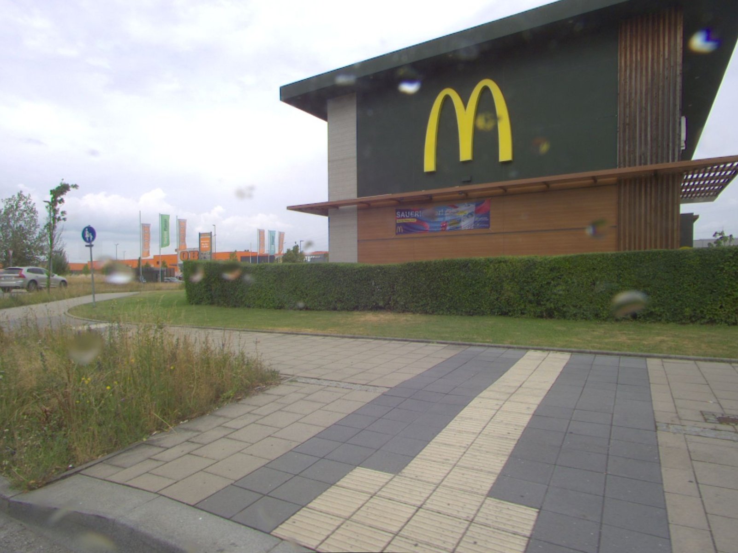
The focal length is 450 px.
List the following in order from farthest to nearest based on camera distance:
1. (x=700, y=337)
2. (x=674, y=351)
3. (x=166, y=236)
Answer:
(x=166, y=236) > (x=700, y=337) > (x=674, y=351)

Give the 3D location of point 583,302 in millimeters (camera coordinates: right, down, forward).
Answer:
(4589, 537, 9854)

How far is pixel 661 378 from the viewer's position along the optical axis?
523 cm

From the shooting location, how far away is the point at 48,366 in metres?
4.95

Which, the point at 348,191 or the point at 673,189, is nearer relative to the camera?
the point at 673,189

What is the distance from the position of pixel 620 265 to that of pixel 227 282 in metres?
12.1

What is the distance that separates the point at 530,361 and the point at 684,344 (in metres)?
2.70

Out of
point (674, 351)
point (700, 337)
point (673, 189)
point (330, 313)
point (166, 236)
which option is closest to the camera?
point (674, 351)

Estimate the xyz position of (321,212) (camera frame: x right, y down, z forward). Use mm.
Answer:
(-2294, -2984, 21796)

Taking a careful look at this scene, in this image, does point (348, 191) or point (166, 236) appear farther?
point (166, 236)

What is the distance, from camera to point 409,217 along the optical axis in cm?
1871

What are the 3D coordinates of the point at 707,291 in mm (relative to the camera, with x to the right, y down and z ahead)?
(6414, 286, 8811)

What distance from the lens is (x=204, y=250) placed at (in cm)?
6331

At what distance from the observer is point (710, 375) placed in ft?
17.3

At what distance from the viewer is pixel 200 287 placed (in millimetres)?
17057

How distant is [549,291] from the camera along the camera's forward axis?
1020 cm

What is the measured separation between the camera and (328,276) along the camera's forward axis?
43.8 feet

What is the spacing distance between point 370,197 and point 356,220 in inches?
46.2

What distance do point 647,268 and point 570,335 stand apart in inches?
102

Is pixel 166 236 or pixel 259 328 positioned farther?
pixel 166 236

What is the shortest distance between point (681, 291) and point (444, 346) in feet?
16.9

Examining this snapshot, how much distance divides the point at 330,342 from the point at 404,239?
11.3 meters

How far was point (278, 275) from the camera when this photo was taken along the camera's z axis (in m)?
14.4
